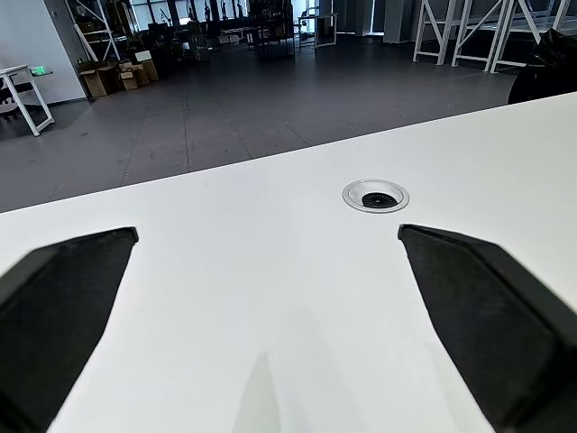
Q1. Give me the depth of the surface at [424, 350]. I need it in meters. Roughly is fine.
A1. 0.15

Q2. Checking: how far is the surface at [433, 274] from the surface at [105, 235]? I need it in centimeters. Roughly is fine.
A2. 10

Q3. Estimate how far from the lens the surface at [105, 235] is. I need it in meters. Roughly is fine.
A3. 0.08

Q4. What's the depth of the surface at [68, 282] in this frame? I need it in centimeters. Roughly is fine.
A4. 7

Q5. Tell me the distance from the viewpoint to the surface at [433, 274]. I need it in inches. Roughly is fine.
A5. 3

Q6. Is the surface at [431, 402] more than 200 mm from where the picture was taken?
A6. No.

